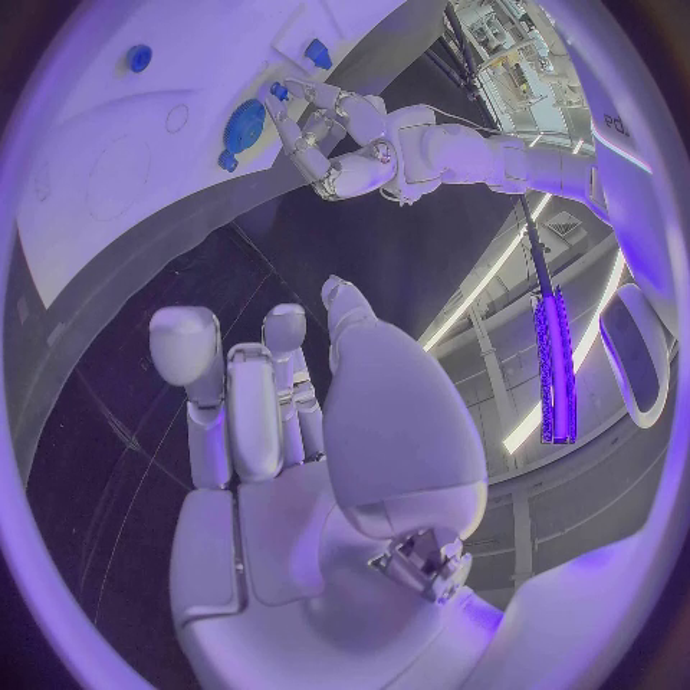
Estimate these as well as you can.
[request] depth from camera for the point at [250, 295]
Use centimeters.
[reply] approximately 80.6 cm
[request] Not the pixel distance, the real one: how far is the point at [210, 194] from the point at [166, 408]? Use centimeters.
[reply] approximately 67.5 cm
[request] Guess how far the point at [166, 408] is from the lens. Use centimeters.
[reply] approximately 54.5 cm
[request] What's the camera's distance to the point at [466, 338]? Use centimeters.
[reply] approximately 259.4 cm
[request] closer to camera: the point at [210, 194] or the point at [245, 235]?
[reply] the point at [210, 194]
